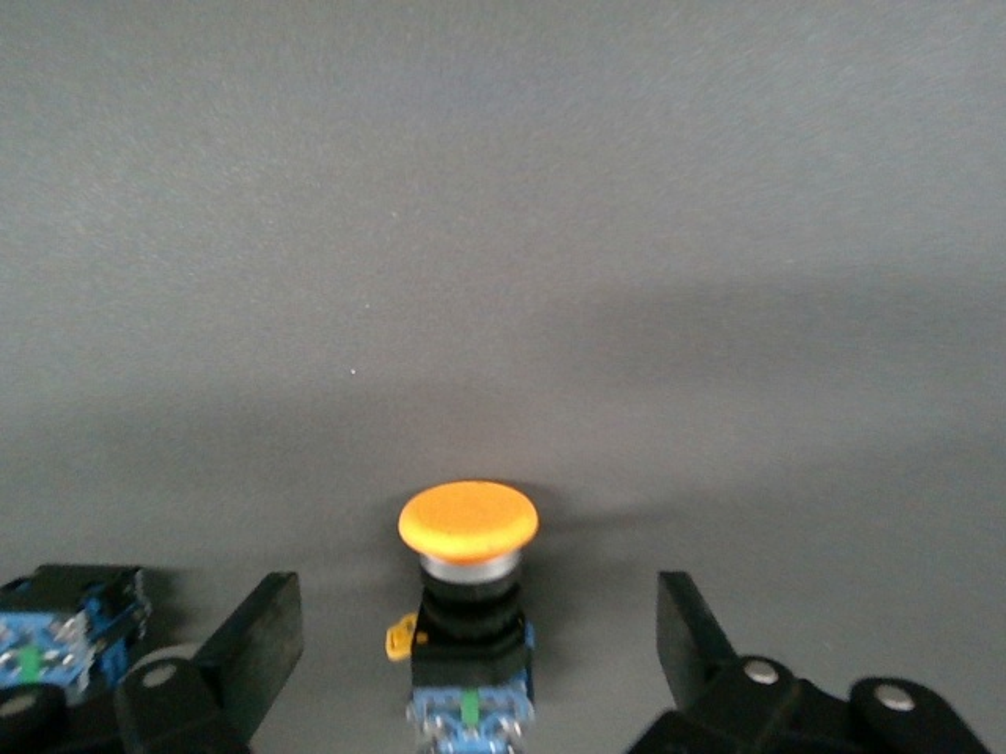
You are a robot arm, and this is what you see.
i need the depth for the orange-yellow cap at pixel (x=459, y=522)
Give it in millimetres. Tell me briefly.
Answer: I'd say 170 mm.
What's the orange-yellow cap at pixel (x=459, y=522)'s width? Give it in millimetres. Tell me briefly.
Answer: About 39 mm across.
